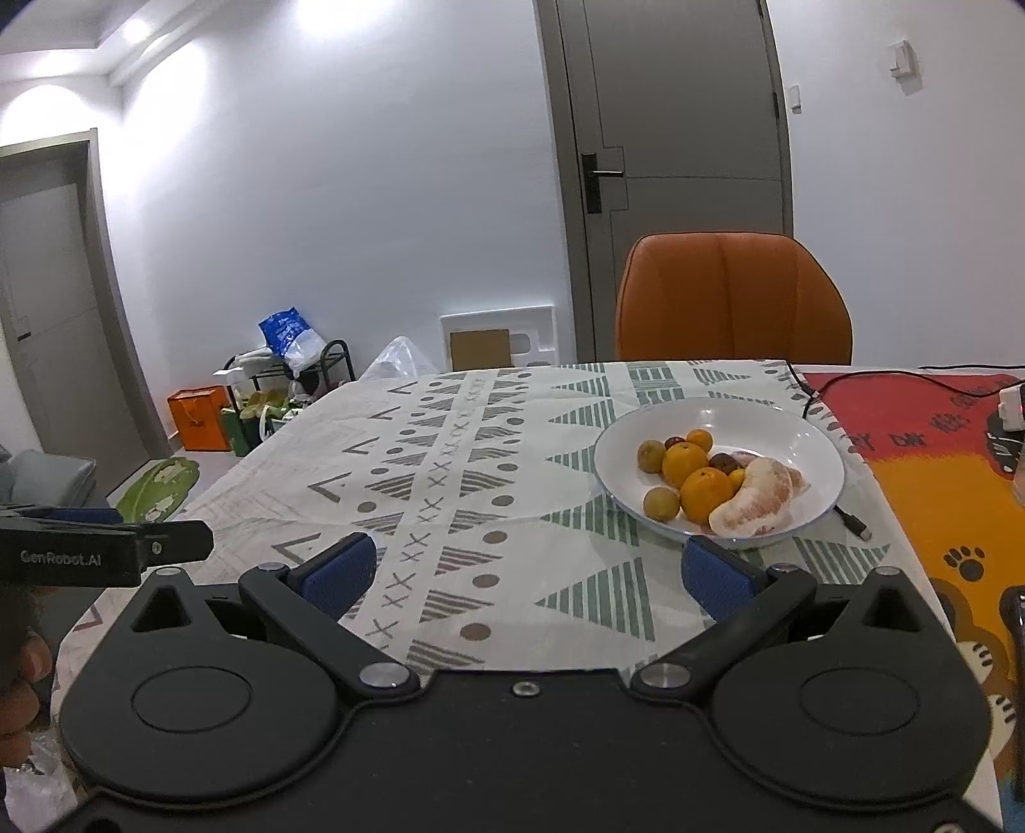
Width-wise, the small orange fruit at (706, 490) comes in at 4 centimetres.
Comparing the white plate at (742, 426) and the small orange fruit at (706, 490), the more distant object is the white plate.
